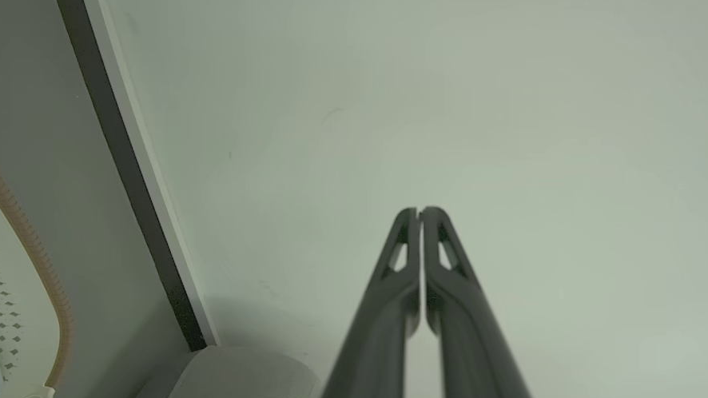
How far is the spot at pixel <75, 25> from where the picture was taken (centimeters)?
The spot at pixel <75, 25> sits about 59.2 cm away.
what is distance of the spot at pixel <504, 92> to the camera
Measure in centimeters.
Approximately 54.8 cm.
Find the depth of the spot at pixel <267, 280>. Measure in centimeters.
Maybe 80.3 cm.
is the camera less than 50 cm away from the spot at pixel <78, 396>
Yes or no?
No
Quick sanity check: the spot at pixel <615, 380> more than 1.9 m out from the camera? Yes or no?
No
